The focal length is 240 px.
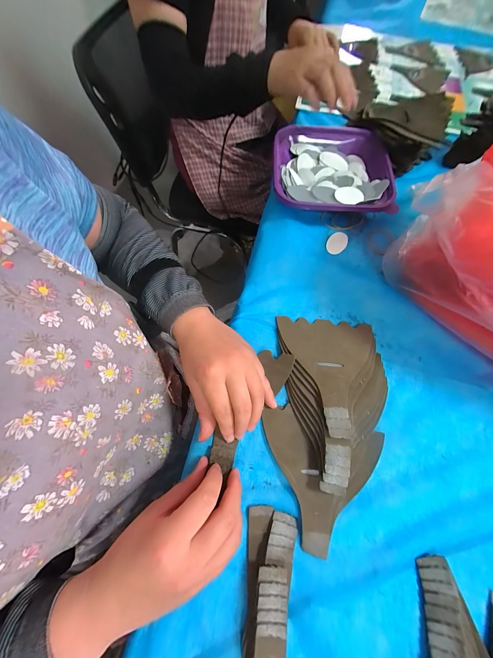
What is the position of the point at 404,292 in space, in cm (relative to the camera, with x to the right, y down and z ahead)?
(21.5, -5.0, 32.6)

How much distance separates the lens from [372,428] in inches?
10.38

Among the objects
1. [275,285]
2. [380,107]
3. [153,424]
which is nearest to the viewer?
[153,424]

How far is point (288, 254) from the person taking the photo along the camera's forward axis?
1.154 ft

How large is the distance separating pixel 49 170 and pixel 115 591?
347mm

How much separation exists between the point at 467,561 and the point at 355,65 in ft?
3.225

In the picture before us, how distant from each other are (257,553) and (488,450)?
276mm

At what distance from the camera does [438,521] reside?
241 millimetres

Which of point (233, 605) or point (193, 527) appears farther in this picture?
point (233, 605)

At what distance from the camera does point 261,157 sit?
685 mm

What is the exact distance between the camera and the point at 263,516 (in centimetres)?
23.8

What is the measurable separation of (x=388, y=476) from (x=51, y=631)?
0.314 metres

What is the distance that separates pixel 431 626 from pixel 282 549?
0.464 feet

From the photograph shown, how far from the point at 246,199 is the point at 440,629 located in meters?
0.863

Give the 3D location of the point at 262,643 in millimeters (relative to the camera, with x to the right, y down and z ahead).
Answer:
(13, 257, 194)

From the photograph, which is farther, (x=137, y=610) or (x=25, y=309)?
(x=137, y=610)

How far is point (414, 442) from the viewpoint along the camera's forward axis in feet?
0.883

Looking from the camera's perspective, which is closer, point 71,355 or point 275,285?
point 71,355

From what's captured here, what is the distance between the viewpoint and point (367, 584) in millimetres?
222

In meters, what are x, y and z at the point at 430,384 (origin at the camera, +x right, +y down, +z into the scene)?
(0.229, 0.069, 0.296)

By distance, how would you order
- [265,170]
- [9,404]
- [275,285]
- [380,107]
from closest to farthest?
[9,404]
[275,285]
[380,107]
[265,170]

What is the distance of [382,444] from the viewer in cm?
26.4

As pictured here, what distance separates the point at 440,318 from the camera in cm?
31.3
